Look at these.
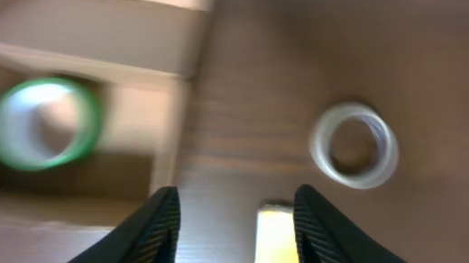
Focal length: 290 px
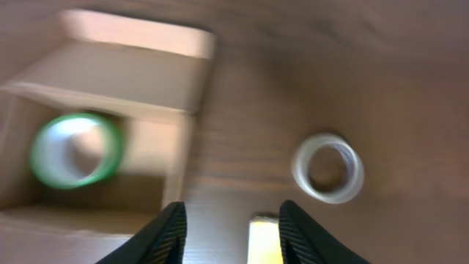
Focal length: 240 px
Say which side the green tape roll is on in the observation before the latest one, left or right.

Left.

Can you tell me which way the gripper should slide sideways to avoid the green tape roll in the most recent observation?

Right.

